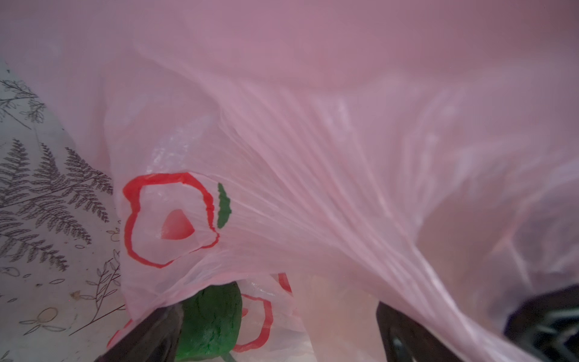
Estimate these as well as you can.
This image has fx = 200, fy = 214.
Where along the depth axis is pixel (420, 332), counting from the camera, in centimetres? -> 6.9 centimetres
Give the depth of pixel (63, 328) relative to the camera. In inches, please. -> 5.4 inches
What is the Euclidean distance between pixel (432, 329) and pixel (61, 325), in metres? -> 0.219 metres
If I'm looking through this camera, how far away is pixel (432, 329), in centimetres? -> 7.9 centimetres
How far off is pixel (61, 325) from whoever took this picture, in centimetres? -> 13.6 centimetres
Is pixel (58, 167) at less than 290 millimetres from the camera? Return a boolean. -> True
